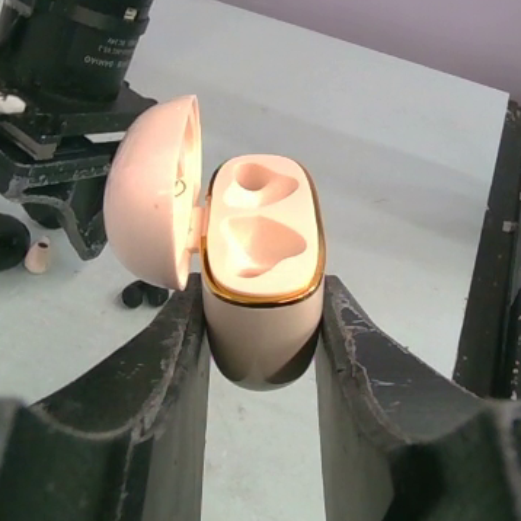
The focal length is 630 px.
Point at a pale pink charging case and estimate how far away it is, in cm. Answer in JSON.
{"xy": [255, 226], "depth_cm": 11.4}
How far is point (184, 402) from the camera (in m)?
0.085
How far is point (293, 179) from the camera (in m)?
0.126
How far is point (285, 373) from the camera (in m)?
0.116
